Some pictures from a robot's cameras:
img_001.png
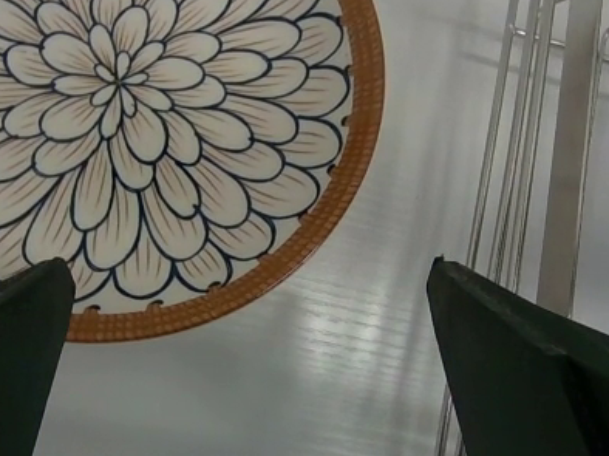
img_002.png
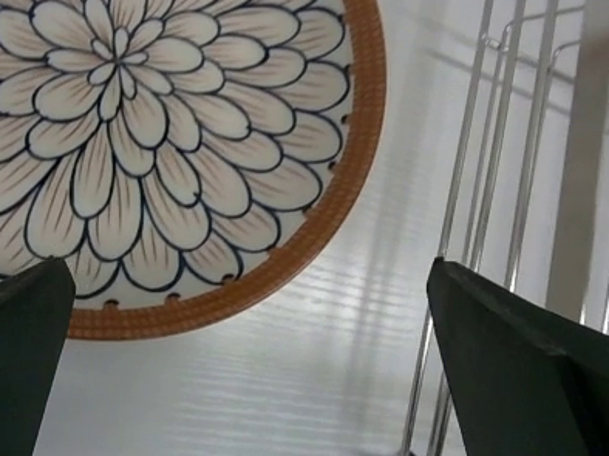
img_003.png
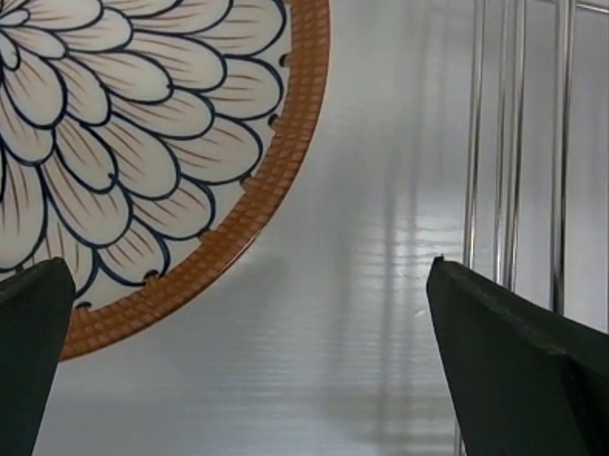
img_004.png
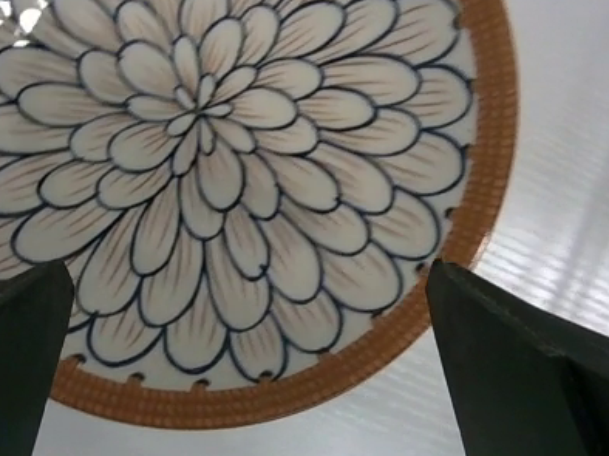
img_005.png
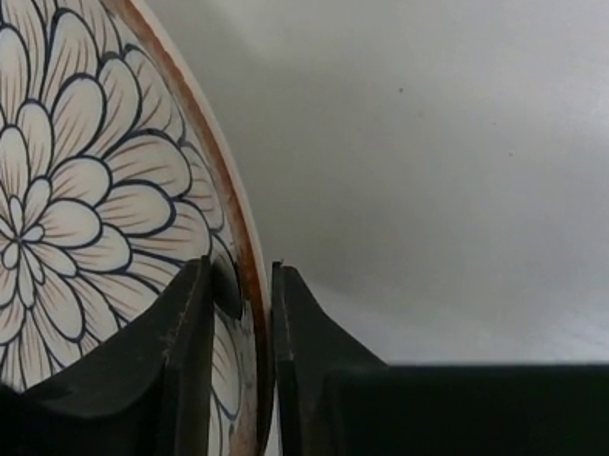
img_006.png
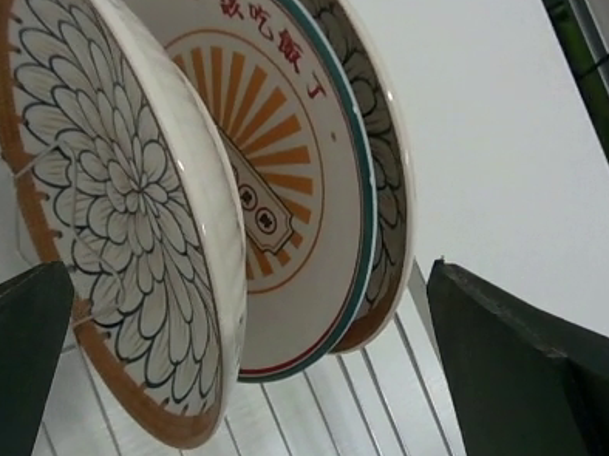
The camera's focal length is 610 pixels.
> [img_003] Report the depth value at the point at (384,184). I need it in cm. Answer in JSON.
{"value_cm": 23.6}
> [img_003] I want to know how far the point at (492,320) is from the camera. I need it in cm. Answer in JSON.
{"value_cm": 10.9}
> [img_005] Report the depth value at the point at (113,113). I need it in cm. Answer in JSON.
{"value_cm": 14.9}
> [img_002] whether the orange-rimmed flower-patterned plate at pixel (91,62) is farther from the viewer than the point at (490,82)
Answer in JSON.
{"value": false}
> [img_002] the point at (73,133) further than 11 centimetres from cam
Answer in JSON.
{"value": true}
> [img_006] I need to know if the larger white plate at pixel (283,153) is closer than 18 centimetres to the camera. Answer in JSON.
{"value": false}
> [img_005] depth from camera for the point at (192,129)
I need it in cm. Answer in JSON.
{"value_cm": 14.4}
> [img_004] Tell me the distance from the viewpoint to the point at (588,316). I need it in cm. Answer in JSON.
{"value_cm": 23.3}
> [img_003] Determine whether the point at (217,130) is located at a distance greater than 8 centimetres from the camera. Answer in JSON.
{"value": true}
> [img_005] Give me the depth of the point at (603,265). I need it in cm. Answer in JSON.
{"value_cm": 13.0}
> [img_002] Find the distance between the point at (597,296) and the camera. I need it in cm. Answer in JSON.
{"value_cm": 33.7}
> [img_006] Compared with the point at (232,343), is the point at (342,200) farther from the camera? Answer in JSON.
{"value": true}
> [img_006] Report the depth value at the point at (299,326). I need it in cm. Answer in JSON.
{"value_cm": 26.0}
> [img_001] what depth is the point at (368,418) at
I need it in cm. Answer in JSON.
{"value_cm": 24.4}
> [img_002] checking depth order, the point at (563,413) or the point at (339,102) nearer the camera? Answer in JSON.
{"value": "point at (563,413)"}
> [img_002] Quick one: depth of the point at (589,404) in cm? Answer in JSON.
{"value_cm": 7.7}
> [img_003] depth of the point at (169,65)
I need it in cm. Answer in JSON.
{"value_cm": 19.8}
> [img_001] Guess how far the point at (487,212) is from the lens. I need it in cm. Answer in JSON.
{"value_cm": 26.8}
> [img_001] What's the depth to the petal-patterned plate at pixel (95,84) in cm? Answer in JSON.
{"value_cm": 23.6}
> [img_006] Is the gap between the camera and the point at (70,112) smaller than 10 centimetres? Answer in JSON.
{"value": false}
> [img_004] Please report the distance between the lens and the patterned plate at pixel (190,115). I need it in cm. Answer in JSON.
{"value_cm": 21.2}
